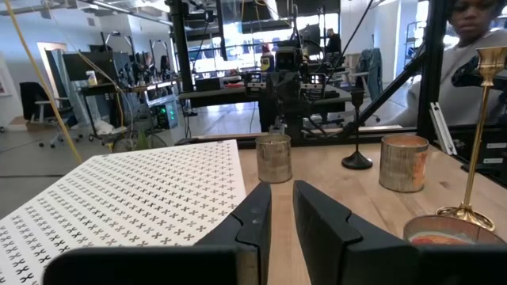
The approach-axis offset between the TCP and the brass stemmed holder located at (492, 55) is 21.7 cm.
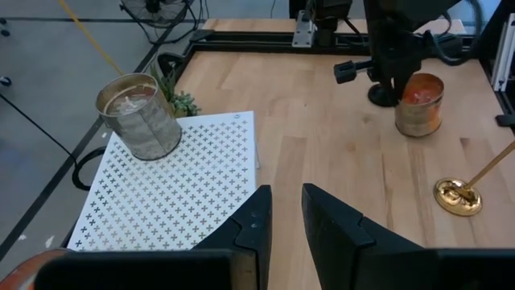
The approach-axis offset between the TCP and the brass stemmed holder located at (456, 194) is 26.6 cm.
